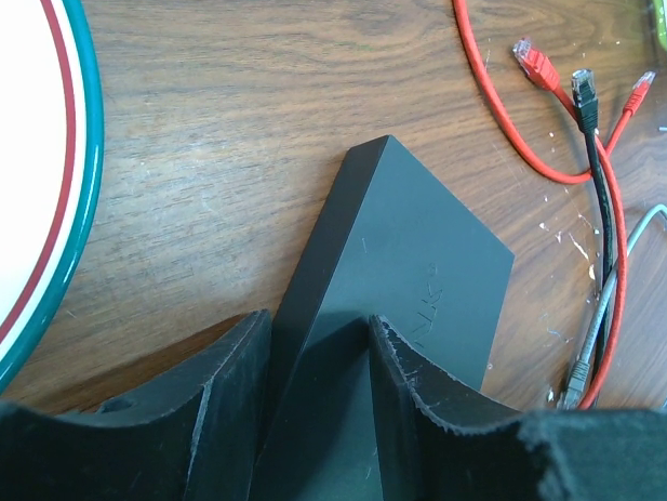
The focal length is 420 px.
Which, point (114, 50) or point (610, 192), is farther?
point (610, 192)

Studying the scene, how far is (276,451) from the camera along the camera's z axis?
12.5cm

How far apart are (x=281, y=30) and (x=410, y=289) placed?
11.2 cm

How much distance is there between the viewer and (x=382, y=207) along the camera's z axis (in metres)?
0.156

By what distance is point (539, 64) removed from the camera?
0.877ft

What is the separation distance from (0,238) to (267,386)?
0.081 meters

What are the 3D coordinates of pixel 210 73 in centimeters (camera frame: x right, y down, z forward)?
(-4.2, -6.1, 14.5)

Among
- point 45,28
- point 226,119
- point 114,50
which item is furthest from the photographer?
point 226,119

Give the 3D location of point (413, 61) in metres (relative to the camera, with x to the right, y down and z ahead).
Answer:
(0.040, -0.094, 0.209)

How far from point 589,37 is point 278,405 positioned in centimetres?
38.5

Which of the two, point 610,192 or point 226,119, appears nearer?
point 226,119

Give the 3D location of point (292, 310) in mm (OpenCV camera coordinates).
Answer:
(-14, 21, 148)

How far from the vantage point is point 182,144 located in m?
0.139

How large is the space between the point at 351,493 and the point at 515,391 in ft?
0.503

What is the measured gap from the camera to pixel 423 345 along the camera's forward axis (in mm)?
166

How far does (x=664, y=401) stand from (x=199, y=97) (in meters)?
0.522

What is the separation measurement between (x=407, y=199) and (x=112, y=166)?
10.2 centimetres

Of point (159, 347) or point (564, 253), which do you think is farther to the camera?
point (564, 253)

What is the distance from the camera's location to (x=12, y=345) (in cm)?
9.2

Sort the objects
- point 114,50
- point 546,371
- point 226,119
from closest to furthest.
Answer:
1. point 114,50
2. point 226,119
3. point 546,371

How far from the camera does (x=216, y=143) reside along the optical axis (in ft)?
0.478

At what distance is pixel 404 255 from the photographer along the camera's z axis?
0.162 meters

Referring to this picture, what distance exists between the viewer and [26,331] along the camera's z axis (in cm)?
9.3
